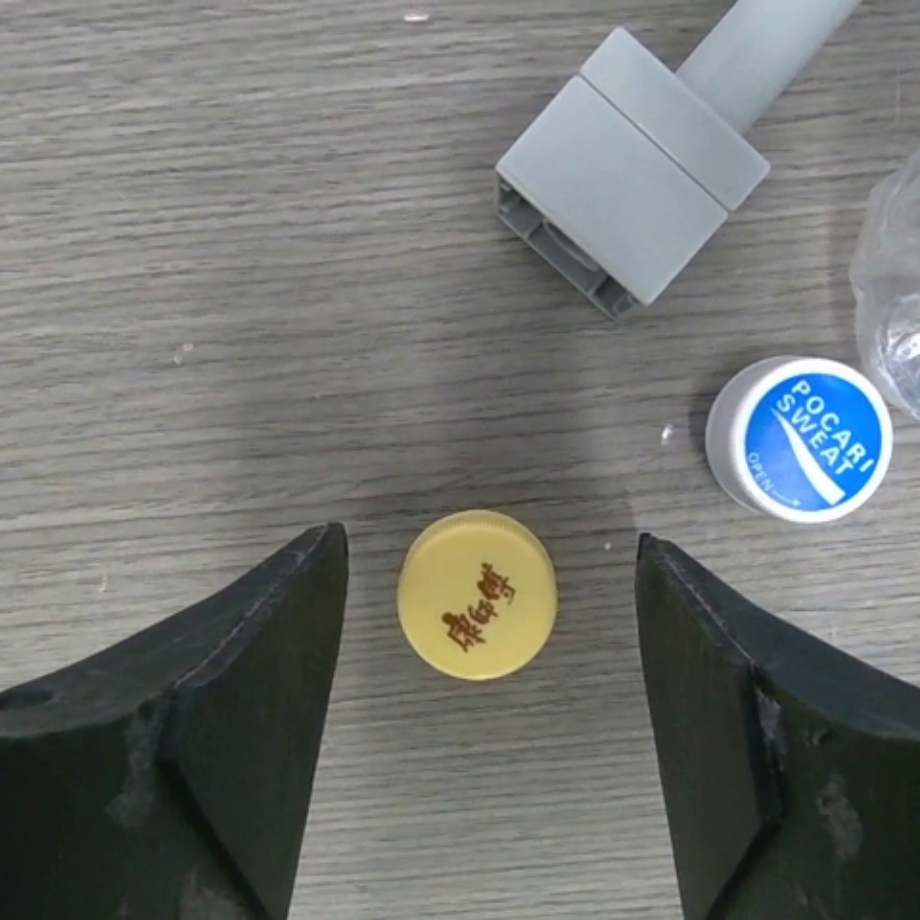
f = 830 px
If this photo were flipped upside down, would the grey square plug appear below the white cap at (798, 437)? yes
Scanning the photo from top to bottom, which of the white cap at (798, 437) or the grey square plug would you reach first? the grey square plug
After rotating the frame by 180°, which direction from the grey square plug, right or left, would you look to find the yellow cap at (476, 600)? right
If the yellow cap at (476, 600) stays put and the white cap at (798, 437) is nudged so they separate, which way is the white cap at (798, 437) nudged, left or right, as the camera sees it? right
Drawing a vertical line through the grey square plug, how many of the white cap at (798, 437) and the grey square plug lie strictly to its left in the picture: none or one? none
